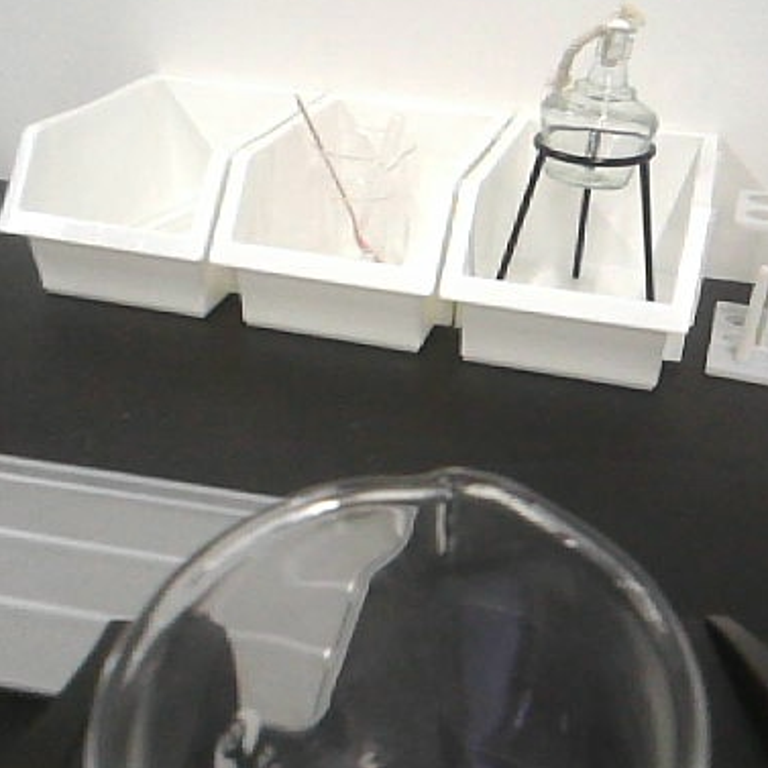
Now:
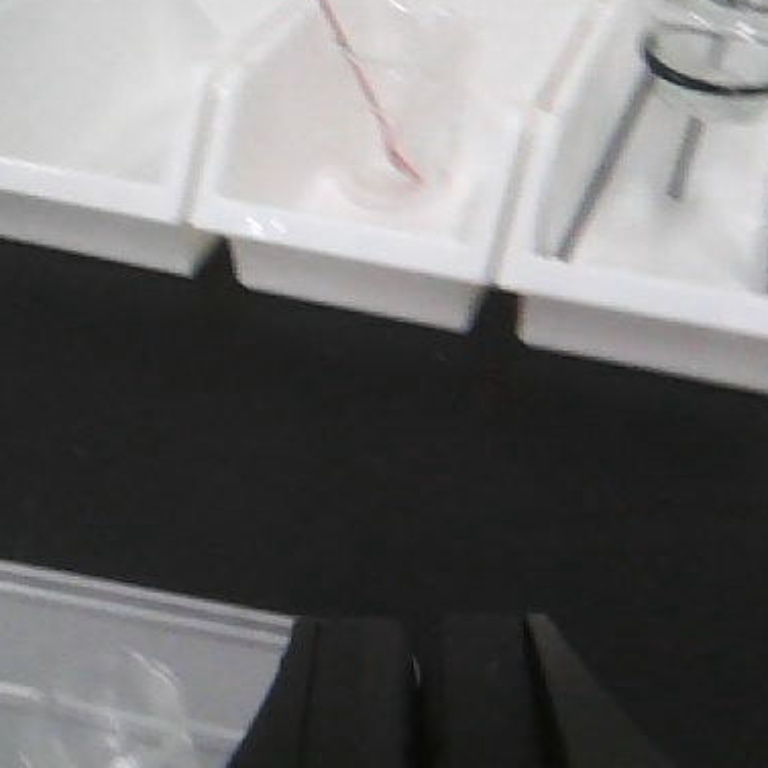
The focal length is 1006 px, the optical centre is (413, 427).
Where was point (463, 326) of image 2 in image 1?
[416, 346]
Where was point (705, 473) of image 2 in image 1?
[597, 431]
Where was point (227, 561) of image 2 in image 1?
[237, 476]
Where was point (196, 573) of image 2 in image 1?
[215, 483]
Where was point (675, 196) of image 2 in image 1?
[576, 276]
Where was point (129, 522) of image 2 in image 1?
[162, 454]
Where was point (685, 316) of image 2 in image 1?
[576, 316]
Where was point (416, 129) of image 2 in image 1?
[378, 218]
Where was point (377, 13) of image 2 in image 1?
[349, 138]
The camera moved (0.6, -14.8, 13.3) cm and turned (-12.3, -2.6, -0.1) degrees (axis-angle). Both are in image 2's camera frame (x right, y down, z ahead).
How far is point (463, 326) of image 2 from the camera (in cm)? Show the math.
Match in image 1: (416, 346)
Lens distortion: small
With the camera's turn undone = (416, 346) rotated by (12.3, 2.6, 0.1) degrees = (463, 121)
Parallax in y = 121 - 326 = -205 px
Pixels from centre = 121 - 427 = -306 px
Depth = (focal length · move down - pixels from centre · move ahead) / parallax = (1006 · (-14.8) - (-306) · 13.3) / (-205) = (-14888.8 - (-4069.8)) / (-205) = -10819 / (-205) = 52.8 cm
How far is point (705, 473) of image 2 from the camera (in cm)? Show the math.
Match in image 1: (597, 431)
Lens distortion: small
With the camera's turn undone = (597, 431) rotated by (12.3, 2.6, 0.1) degrees = (650, 211)
Parallax in y = 211 - 473 = -262 px
Pixels from centre = 211 - 427 = -216 px
Depth = (focal length · move down - pixels from centre · move ahead) / parallax = (1006 · (-14.8) - (-216) · 13.3) / (-262) = (-14888.8 - (-2872.8)) / (-262) = -12016 / (-262) = 45.9 cm
